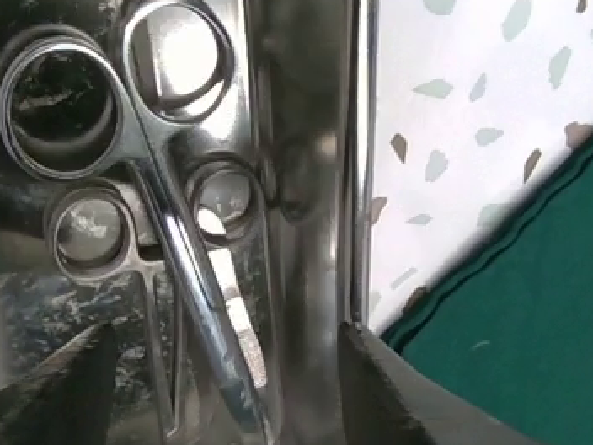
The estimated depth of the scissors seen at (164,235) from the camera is 7in.
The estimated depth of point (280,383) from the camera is 9in.
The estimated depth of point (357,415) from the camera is 5in.
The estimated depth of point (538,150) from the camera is 9in.
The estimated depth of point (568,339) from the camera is 12in.
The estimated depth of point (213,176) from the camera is 7in.
